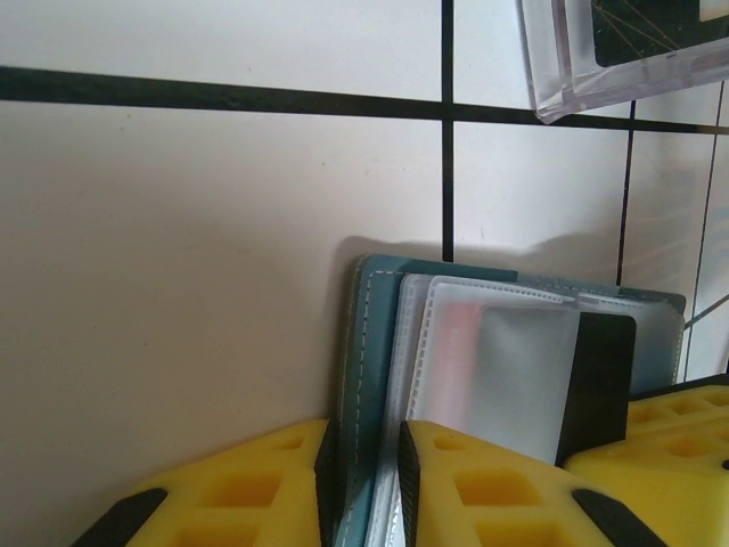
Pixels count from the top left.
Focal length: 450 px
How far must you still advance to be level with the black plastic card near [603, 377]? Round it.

Approx. 3cm.

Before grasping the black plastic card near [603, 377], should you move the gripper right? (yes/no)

Yes.

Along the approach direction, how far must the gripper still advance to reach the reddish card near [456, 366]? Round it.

Approx. 1cm.

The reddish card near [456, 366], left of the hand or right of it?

Right.

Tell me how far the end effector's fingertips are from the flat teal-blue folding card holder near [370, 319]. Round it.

Approx. 3cm.

